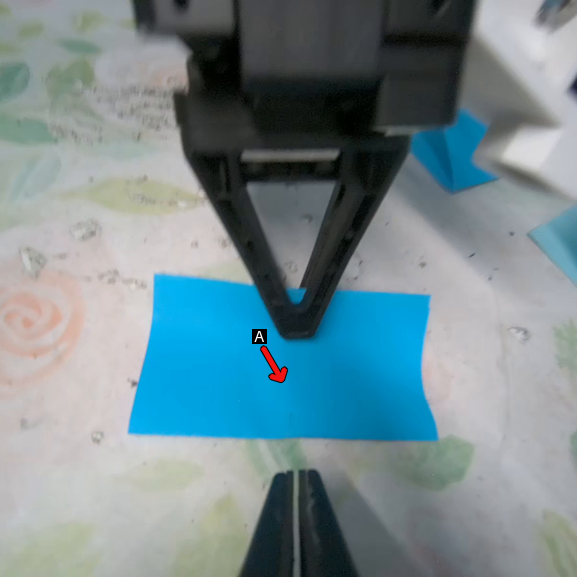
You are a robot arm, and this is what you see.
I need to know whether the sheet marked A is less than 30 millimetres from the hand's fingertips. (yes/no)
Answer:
no
